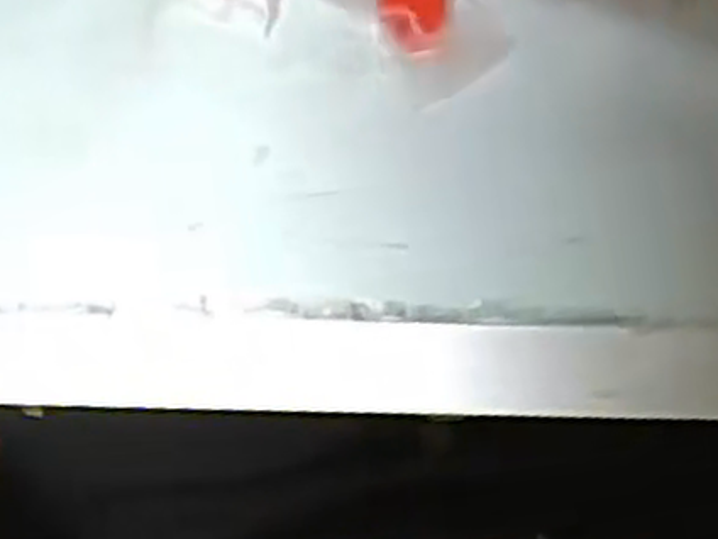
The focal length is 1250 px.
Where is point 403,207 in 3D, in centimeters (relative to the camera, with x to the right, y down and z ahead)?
(1.2, -1.7, 34.8)

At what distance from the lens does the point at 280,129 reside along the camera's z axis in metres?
0.347

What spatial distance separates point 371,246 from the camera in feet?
1.140

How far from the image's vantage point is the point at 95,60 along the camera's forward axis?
0.346 meters

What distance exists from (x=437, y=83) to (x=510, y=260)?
0.053 m

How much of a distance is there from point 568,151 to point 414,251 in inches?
1.98

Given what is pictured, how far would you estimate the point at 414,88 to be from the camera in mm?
346

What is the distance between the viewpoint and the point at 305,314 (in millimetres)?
345

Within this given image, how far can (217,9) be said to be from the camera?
0.343m

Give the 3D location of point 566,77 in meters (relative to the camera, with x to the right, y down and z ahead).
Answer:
(0.057, -0.053, 0.343)

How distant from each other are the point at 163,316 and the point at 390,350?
63mm

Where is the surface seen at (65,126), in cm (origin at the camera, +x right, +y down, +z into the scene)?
(-8.2, -4.0, 34.5)

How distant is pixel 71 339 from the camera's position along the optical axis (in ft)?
1.111

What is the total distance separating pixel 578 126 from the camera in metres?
0.344

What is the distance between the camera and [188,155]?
1.133 feet
